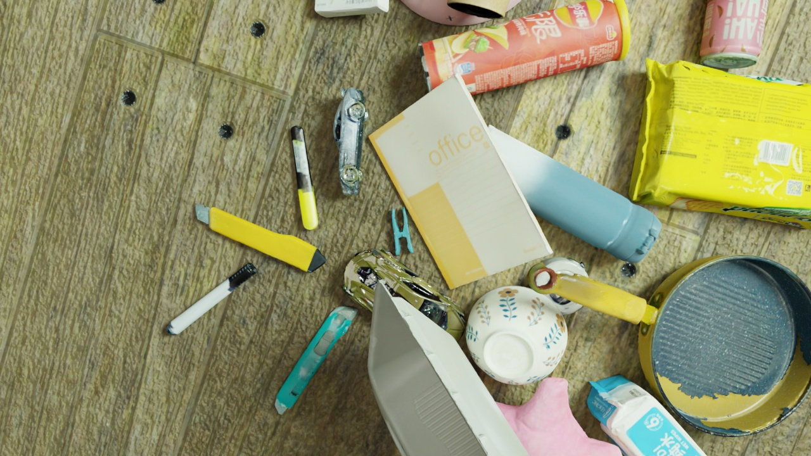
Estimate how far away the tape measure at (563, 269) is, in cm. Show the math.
Opposite edges: (562, 257), (562, 315)
Actual size across the view ≈ 6.6 cm
Size in pixels = 315 - 257 = 58 px
Focal length ≈ 580 px
Depth = focal length * actual size / size in pixels = 580 * 6.6 / 58 = 66.0 cm
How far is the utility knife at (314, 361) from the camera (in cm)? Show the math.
Opposite edges: (350, 307), (276, 409)
Actual size across the view ≈ 15.1 cm
Size in pixels = sqrt((350 - 276)^2 + (409 - 307)^2) = 126 px
Depth = focal length * actual size / size in pixels = 580 * 15.1 / 126 = 69.5 cm
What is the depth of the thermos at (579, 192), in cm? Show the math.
Opposite edges: (490, 136), (661, 228)
Actual size across the view ≈ 21.3 cm
Size in pixels = sqrt((661 - 490)^2 + (228 - 136)^2) = 194 px
Depth = focal length * actual size / size in pixels = 580 * 21.3 / 194 = 63.7 cm
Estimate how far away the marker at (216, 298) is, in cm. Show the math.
Opposite edges: (168, 332), (254, 266)
Actual size across the view ≈ 13.0 cm
Size in pixels = sqrt((254 - 168)^2 + (332 - 266)^2) = 108 px
Depth = focal length * actual size / size in pixels = 580 * 13.0 / 108 = 69.8 cm
